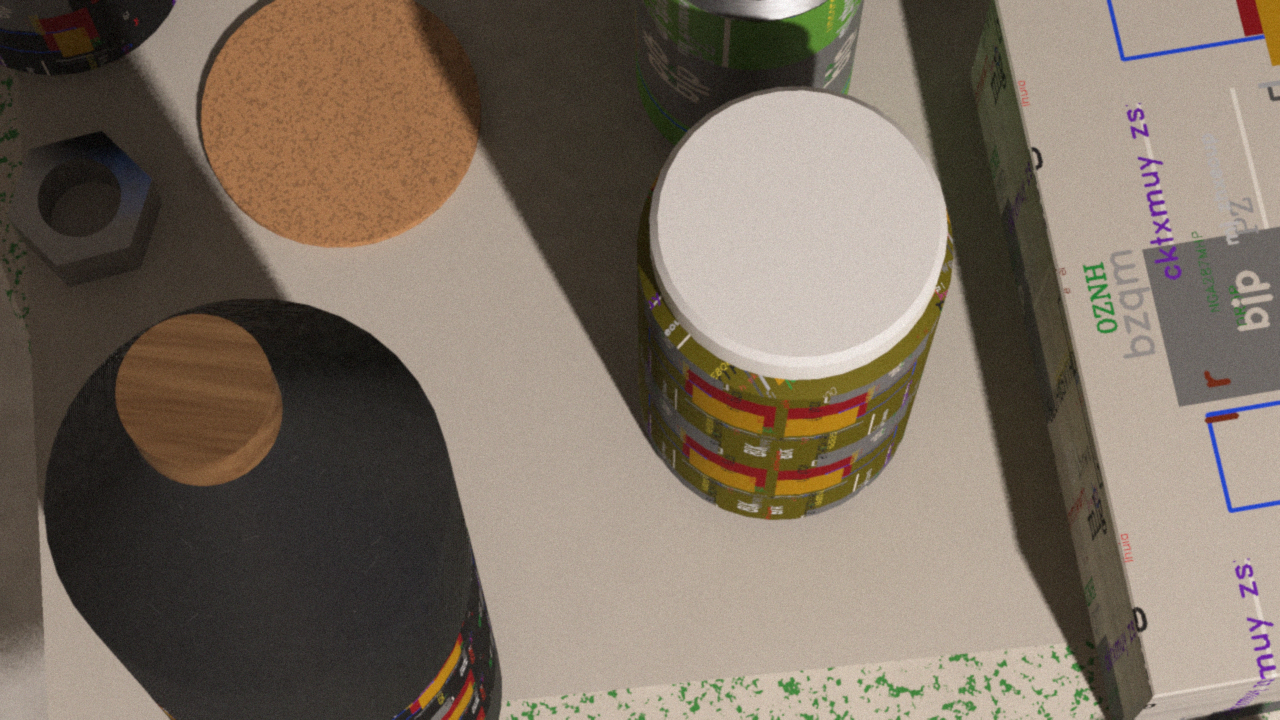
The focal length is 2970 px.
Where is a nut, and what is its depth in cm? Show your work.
Location: (67, 173)
Edges: (29, 152), (141, 263)
Size in the image = √((141 − 29)² + (263 − 152)²) = 158 px
Actual size ≈ 4.7 cm
Distance = focal length × actual size / size in the image = 2970 × 4.7 / 158 = 88.3 cm
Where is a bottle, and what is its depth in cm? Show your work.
Location: (270, 524)
Edges: (44, 508), (461, 508)
Size in the image = 461 − 44 = 417 px
Actual size ≈ 9.0 cm
Distance = focal length × actual size / size in the image = 2970 × 9.0 / 417 = 64.1 cm
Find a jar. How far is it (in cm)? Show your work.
Location: (788, 299)
Edges: (637, 257), (930, 346)
Size in the image = √((930 − 637)² + (346 − 257)²) = 306 px
Actual size ≈ 7.8 cm
Distance = focal length × actual size / size in the image = 2970 × 7.8 / 306 = 75.7 cm
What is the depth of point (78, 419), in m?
0.632
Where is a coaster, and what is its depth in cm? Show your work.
Location: (341, 118)
Edges: (201, 124), (480, 124)
Size in the image = 480 − 201 = 279 px
Actual size ≈ 8.6 cm
Distance = focal length × actual size / size in the image = 2970 × 8.6 / 279 = 91.5 cm
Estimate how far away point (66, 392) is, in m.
0.890
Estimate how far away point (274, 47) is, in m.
0.918
